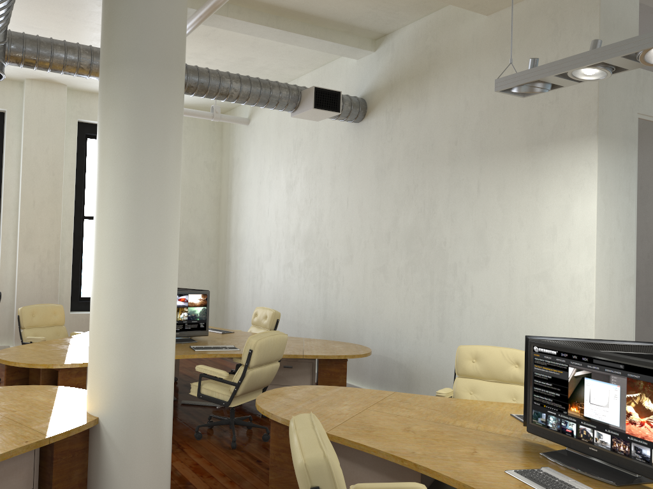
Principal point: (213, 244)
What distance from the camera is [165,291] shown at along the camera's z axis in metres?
3.29

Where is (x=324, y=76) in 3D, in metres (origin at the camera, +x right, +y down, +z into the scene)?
(1.56, -2.36, 7.95)

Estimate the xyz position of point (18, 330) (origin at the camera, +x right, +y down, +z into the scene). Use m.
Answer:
(-3.11, 1.37, 8.99)

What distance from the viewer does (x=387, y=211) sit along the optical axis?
670cm

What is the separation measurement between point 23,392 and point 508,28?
529cm

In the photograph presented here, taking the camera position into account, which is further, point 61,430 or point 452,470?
point 61,430

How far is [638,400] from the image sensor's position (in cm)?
247

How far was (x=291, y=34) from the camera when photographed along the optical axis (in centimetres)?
654

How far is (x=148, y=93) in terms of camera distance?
3.22 metres

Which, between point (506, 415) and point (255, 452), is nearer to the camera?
point (506, 415)

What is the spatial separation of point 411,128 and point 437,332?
229 centimetres

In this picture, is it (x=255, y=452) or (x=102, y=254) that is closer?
(x=102, y=254)

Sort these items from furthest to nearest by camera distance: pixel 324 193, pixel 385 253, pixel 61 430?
pixel 324 193
pixel 385 253
pixel 61 430

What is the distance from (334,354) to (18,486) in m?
3.48

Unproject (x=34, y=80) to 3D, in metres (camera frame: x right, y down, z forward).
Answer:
(-2.89, -2.65, 9.12)

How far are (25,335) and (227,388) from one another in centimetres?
288

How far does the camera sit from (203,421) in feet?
18.8

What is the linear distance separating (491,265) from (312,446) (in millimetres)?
4085

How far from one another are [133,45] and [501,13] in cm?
404

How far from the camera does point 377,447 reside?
112 inches

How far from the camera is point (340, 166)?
7.54m

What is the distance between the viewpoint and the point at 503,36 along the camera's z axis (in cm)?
538

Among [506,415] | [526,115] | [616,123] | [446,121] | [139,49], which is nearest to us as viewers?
[139,49]
